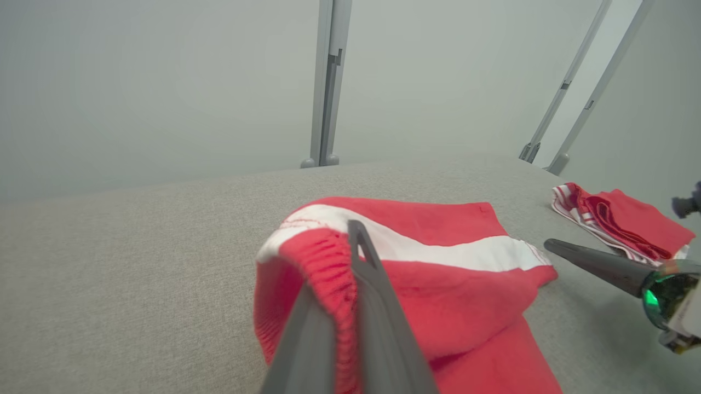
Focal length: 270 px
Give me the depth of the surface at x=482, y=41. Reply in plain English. That's 0.76 m.
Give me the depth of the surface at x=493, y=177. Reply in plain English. That's 0.46 m.
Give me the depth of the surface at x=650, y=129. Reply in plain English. That's 0.82 m.
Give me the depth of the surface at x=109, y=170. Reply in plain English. That's 0.51 m.
